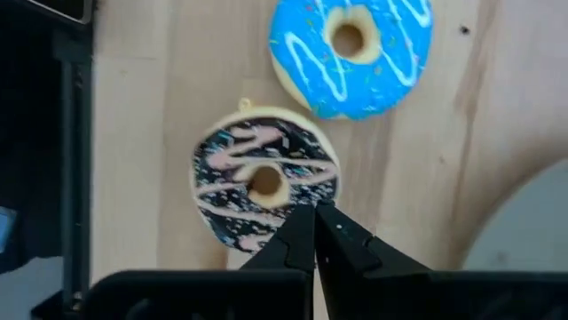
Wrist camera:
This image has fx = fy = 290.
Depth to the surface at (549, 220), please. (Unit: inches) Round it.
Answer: 7 in
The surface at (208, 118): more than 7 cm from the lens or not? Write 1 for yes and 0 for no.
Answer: 1
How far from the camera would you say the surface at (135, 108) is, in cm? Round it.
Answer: 17 cm
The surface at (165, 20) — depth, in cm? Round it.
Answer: 17 cm
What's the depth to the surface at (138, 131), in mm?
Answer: 176 mm
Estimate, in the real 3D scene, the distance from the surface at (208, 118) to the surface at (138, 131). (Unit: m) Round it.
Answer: 0.04 m
